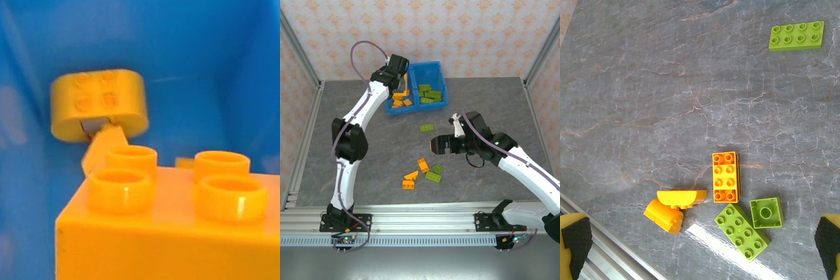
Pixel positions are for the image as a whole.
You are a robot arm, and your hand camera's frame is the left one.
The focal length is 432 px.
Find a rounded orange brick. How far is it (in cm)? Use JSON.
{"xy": [96, 106], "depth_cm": 26.5}
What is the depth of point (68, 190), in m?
0.288
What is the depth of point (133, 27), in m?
0.252
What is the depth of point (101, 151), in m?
0.262
